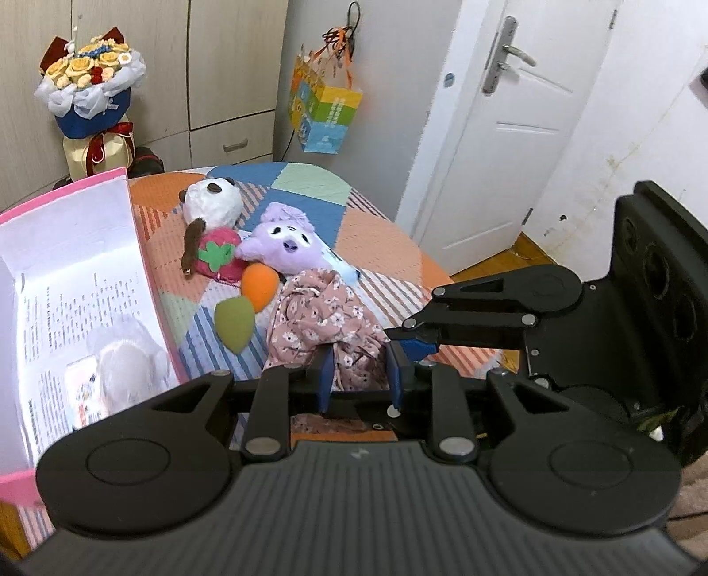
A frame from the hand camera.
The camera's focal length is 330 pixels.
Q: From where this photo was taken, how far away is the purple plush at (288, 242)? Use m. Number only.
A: 0.333
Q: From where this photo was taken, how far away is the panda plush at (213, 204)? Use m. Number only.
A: 0.343
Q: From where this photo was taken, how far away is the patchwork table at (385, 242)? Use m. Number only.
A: 0.458
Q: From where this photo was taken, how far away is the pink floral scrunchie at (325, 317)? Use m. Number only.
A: 0.147
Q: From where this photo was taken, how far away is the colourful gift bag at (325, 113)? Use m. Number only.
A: 0.748
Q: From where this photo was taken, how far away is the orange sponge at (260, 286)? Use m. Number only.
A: 0.321
